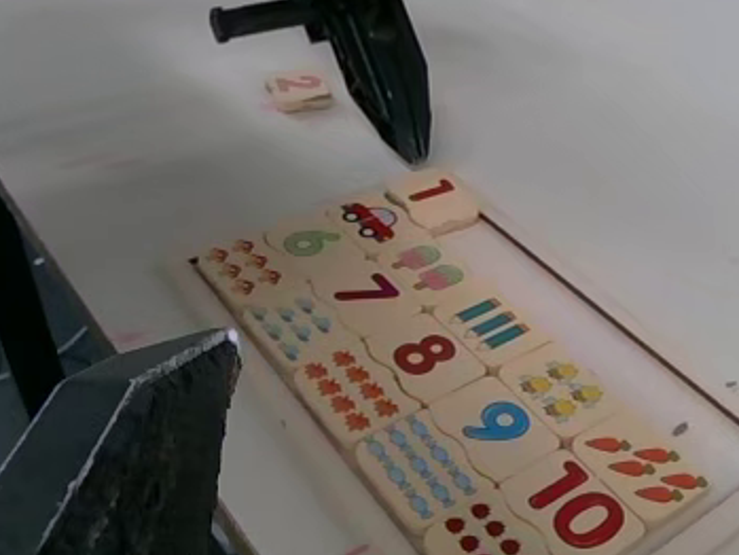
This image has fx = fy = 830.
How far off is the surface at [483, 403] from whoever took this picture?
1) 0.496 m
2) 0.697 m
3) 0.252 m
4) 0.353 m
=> 3)
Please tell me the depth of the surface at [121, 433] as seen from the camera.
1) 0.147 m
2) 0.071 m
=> 2)
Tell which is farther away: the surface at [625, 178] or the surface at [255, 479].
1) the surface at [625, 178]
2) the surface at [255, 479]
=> 1)
